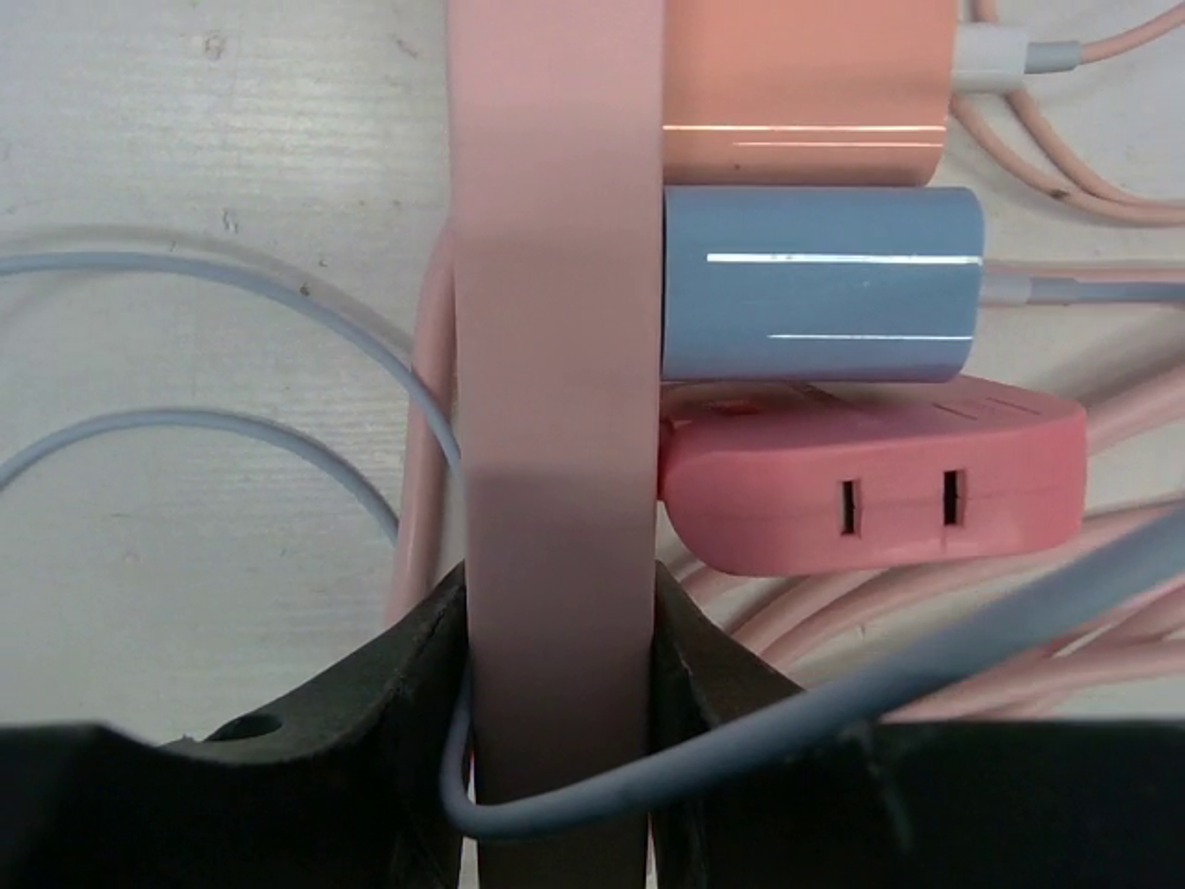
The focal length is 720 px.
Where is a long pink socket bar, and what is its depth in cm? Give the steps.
Pixel: (558, 82)
Endpoints: (460, 400), (658, 400)
Span in the image = 658 - 460 = 198 px
Actual span ≈ 2.6 cm
Distance from the camera = focal length · actual span / span in the image = 720 · 2.6 / 198 = 9.5 cm
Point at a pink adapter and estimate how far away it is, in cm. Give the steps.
Pixel: (837, 480)
Endpoints: (661, 493), (1085, 456)
Span in the image = √((1085 - 661)² + (493 - 456)²) = 426 px
Actual span ≈ 5.3 cm
Distance from the camera = focal length · actual span / span in the image = 720 · 5.3 / 426 = 9.0 cm
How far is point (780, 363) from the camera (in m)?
0.096
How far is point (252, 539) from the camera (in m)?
0.158
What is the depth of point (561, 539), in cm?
9.8
